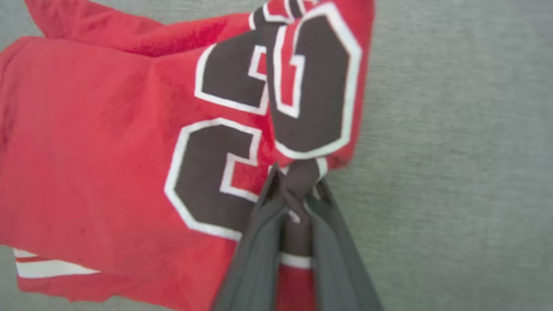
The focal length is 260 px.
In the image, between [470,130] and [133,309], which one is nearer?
[470,130]

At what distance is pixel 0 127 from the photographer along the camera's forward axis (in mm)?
133

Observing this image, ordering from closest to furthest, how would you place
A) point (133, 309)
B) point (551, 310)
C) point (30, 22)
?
point (551, 310) → point (133, 309) → point (30, 22)

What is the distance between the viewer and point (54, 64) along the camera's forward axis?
0.425 ft

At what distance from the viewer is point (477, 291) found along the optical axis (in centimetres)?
12.3

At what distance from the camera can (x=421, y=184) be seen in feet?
0.436

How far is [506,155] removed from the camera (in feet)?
0.416

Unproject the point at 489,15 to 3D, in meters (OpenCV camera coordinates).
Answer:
(0.123, -0.081, 0.139)

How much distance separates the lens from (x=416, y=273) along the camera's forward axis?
0.424 feet

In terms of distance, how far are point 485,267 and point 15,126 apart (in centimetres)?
24.3

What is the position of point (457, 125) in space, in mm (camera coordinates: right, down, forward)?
(97, -16, 133)

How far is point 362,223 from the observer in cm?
13.6

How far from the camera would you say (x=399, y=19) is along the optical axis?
14.8 centimetres

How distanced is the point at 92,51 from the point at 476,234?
8.30 inches

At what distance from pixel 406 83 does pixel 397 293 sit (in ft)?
0.365

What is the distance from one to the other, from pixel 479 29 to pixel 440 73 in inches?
1.43

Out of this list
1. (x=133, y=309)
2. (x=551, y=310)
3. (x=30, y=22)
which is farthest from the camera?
(x=30, y=22)

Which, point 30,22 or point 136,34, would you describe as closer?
point 136,34

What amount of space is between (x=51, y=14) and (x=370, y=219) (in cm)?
20.5

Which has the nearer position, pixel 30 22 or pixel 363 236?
pixel 363 236

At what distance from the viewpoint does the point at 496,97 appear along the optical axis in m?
0.132

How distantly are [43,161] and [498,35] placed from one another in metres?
0.244

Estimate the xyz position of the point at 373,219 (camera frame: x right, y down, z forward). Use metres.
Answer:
(0.051, 0.033, 0.136)
